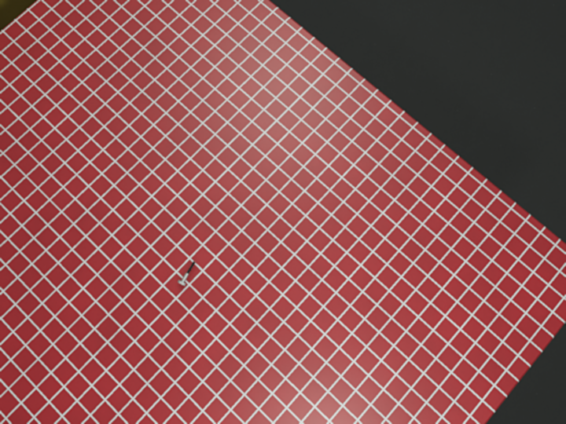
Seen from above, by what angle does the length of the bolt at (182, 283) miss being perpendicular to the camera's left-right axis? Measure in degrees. 30
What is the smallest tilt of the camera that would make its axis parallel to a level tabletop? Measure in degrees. 77
